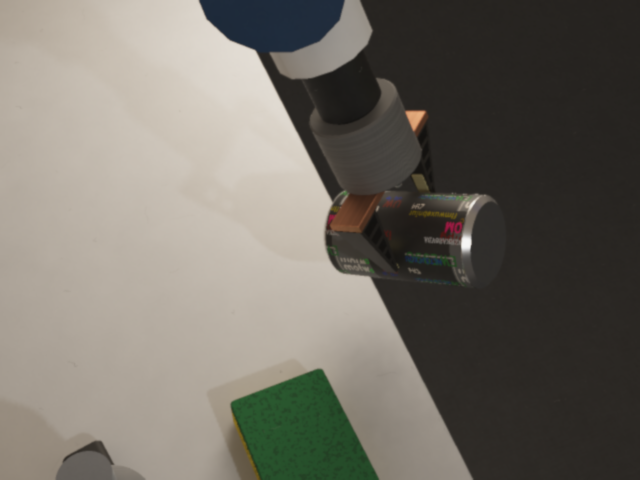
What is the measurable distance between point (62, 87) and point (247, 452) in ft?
1.557

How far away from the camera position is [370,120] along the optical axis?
561 mm

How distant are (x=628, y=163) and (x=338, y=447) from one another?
170.7 cm

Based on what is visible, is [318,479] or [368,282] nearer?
[318,479]

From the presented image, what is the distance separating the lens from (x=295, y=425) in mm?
633

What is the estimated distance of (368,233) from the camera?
59.6cm

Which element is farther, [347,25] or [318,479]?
[318,479]

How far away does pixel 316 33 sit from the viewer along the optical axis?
0.499 m

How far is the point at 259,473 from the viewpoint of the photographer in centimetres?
61.0

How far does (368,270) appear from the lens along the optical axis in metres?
0.658

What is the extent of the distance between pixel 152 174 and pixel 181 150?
0.040 metres

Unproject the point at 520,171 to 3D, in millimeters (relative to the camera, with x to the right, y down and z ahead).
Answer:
(478, -163, 2119)

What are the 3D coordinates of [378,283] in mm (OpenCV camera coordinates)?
(126, 93, 1906)

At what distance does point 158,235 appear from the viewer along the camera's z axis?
0.787 metres

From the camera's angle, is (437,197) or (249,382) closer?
(437,197)

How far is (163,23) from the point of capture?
39.08 inches

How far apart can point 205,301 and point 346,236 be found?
0.624 ft
